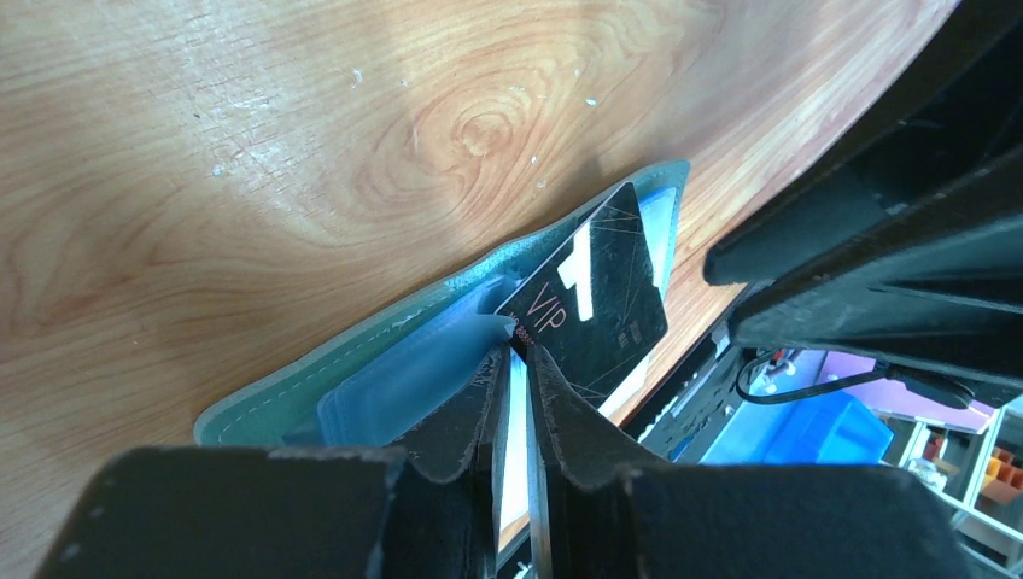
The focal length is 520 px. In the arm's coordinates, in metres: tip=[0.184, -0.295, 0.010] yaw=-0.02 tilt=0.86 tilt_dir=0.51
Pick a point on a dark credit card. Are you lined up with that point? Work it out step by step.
Dark credit card: pixel (584, 308)
Where the gripper would land if lowered straight down: (500, 346)
Offset right in the picture ≈ 0.023 m
Offset up in the picture ≈ 0.008 m
Picture right, in the arm's axes = (cos(yaw), sin(yaw)) = (cos(-0.02), sin(-0.02)) = (1.000, -0.020)
Picture up, in the arm's axes = (-sin(yaw), cos(yaw)) = (0.020, 1.000)
Move = offset right × picture right + offset up × picture up = 0.023 × (1.000, -0.020) + 0.008 × (0.020, 1.000) = (0.023, 0.008) m
New position = tip + move = (0.184, -0.295) + (0.023, 0.008) = (0.207, -0.287) m
Distance to move = √(0.023² + 0.008²) = 0.024 m
Lined up (within 0.02 m)? 0.024 ≥ 0.02, so no
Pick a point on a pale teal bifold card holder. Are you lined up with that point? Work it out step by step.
Pale teal bifold card holder: pixel (257, 419)
Where the gripper would land if lowered straight down: (500, 346)
Offset right in the picture ≈ -0.068 m
Offset up in the picture ≈ 0.017 m, ignoring height (the point only appears below the landing spot because of the viewpoint)
Picture right, in the arm's axes = (cos(yaw), sin(yaw)) = (cos(-0.02), sin(-0.02)) = (1.000, -0.020)
Picture up, in the arm's axes = (-sin(yaw), cos(yaw)) = (0.020, 1.000)
Move = offset right × picture right + offset up × picture up = -0.068 × (1.000, -0.020) + 0.017 × (0.020, 1.000) = (-0.068, 0.018) m
New position = tip + move = (0.184, -0.295) + (-0.068, 0.018) = (0.116, -0.277) m
Distance to move = √((-0.068)² + 0.018²) = 0.070 m
Lined up (within 0.02 m)? 0.070 ≥ 0.02, so no
